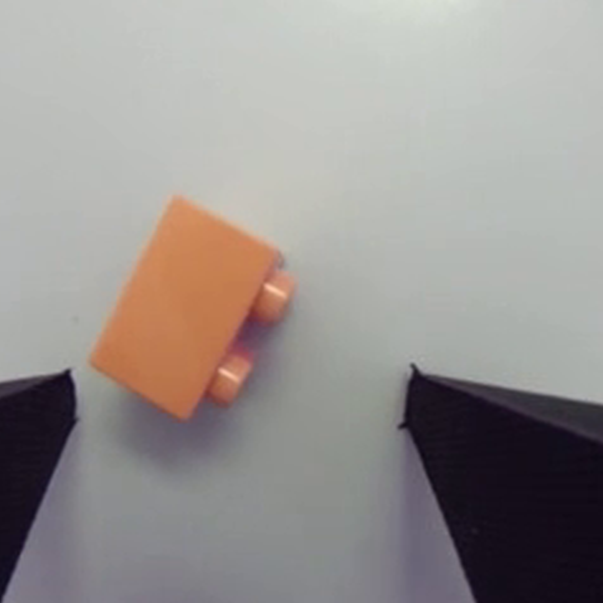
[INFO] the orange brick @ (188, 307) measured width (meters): 0.022
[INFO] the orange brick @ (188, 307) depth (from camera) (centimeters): 9.2
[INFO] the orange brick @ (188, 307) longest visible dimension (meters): 0.033
